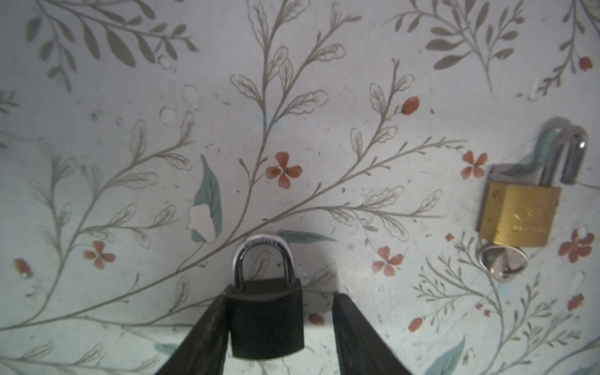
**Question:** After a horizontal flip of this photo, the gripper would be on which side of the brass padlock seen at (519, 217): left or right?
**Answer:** right

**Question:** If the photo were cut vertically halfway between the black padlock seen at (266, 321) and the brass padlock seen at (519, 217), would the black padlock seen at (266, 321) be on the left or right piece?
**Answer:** left

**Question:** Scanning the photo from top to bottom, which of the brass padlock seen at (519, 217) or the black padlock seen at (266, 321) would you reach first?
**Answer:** the brass padlock

